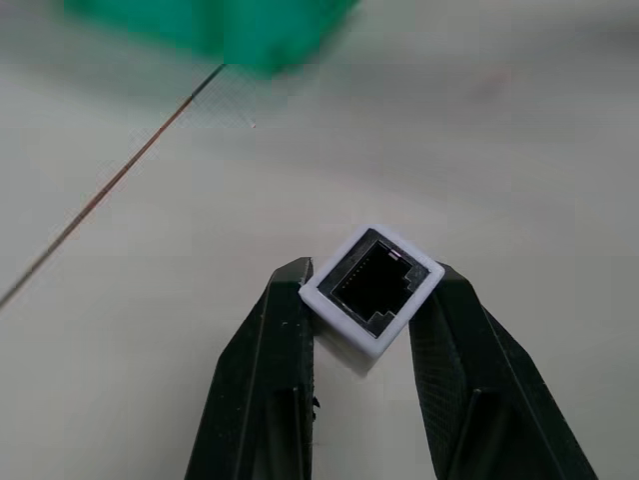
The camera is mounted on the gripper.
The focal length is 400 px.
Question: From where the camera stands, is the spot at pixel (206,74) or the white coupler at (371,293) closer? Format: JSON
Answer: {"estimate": "white coupler at (371,293)"}

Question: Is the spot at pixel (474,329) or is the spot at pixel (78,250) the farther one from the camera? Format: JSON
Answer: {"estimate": "spot at pixel (78,250)"}

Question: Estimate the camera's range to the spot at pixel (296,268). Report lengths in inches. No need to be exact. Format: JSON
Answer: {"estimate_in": 3}

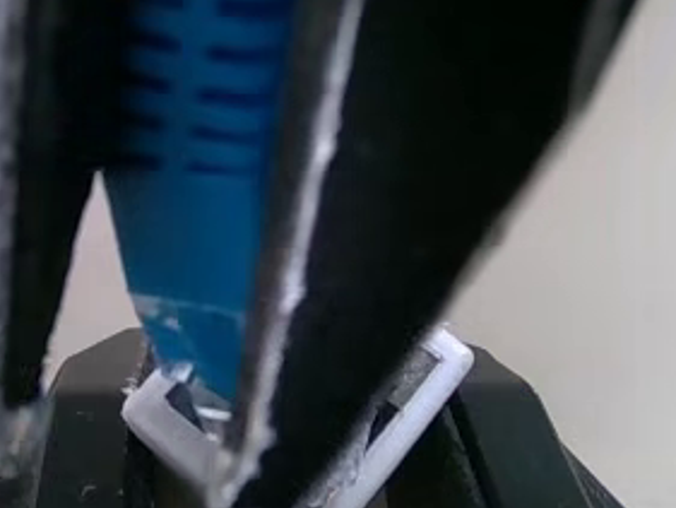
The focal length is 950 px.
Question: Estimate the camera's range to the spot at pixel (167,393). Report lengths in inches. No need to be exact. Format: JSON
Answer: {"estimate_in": 3}

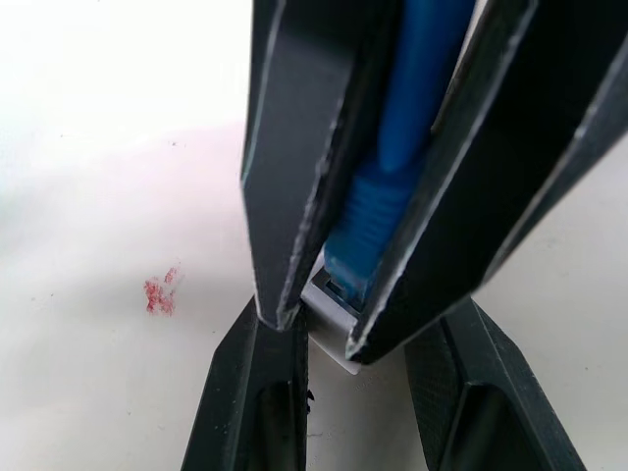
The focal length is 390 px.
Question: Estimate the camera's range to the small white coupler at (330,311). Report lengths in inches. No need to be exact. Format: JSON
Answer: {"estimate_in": 3}

